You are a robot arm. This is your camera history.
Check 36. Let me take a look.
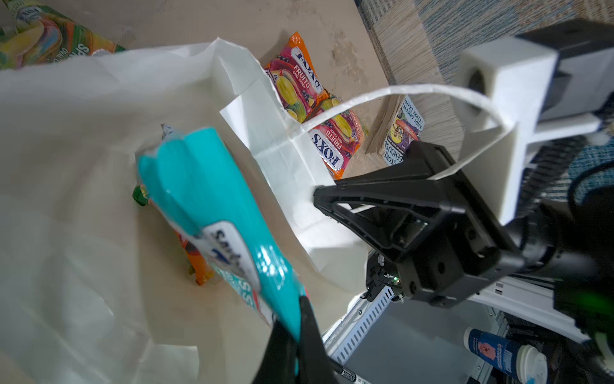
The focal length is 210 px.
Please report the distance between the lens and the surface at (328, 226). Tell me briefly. The surface at (328, 226) is at a depth of 0.177 m.
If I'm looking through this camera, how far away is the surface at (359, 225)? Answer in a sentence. Measured from the camera, the surface at (359, 225) is 0.163 m away.
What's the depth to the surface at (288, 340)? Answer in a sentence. The estimated depth of the surface at (288, 340) from the camera is 0.068 m.
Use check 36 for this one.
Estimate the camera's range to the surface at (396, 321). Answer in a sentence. The surface at (396, 321) lies at roughly 0.524 m from the camera.
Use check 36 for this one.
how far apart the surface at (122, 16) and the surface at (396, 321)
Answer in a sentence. The vector from the surface at (122, 16) to the surface at (396, 321) has a length of 0.782 m.
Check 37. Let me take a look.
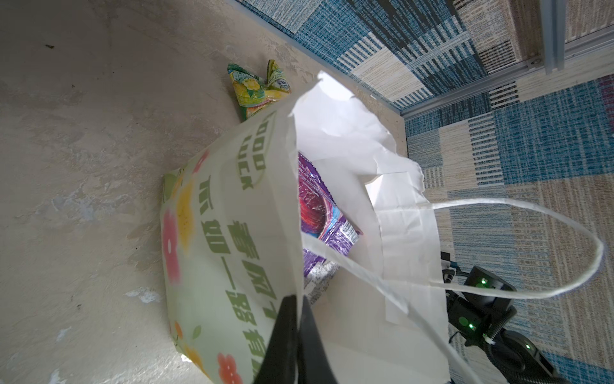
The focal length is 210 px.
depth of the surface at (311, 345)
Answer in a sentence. The estimated depth of the surface at (311, 345) from the camera is 0.066 m.
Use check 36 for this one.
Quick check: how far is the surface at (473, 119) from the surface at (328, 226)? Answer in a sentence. The surface at (473, 119) and the surface at (328, 226) sit about 0.112 m from each other.
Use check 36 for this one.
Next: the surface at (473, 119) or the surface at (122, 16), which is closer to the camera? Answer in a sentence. Depth-wise, of the surface at (473, 119) and the surface at (122, 16), the nearer is the surface at (473, 119).
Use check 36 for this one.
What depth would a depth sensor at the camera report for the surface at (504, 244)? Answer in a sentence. Along the camera's viewing axis, the surface at (504, 244) is 0.114 m out.
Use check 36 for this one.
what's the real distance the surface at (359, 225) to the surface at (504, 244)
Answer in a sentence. The straight-line distance between the surface at (359, 225) and the surface at (504, 244) is 0.080 m.
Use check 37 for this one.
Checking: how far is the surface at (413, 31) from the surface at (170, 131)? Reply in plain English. Straight-line distance, the surface at (413, 31) to the surface at (170, 131): 0.573 m.
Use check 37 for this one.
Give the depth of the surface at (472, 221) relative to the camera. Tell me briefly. The depth at the surface at (472, 221) is 0.675 m.
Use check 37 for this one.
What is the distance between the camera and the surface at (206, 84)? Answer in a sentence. The estimated depth of the surface at (206, 84) from the camera is 0.345 m.
